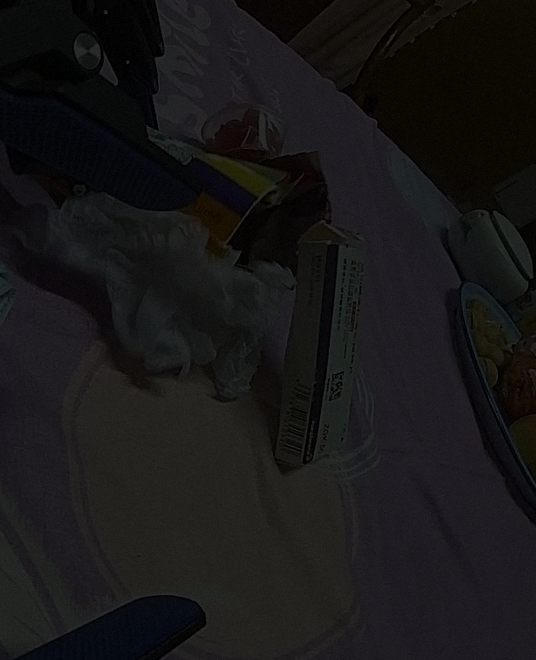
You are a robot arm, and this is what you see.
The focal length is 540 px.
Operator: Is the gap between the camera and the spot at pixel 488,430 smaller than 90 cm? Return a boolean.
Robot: True
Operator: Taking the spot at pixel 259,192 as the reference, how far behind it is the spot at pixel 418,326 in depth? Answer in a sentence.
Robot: Seen from the camera, the spot at pixel 418,326 lies further off than the spot at pixel 259,192 by about 24 cm.
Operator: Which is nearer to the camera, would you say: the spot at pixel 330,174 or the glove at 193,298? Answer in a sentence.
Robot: Out of the spot at pixel 330,174 and the glove at 193,298, closest to the camera is the glove at 193,298.
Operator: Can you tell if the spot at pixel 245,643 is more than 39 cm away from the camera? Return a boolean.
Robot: False
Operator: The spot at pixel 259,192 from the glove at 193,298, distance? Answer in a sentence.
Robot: As the crow flies, the spot at pixel 259,192 to the glove at 193,298 is 5 cm.
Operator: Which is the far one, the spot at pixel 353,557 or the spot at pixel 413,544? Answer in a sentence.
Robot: From the camera's viewpoint, the farther of the spot at pixel 353,557 and the spot at pixel 413,544 is the spot at pixel 413,544.
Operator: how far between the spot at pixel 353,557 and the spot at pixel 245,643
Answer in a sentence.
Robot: Taking depth into account, the spot at pixel 353,557 and the spot at pixel 245,643 are 9 cm apart.
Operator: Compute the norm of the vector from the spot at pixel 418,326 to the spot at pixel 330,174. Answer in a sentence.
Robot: The distance of the spot at pixel 418,326 from the spot at pixel 330,174 is about 16 cm.
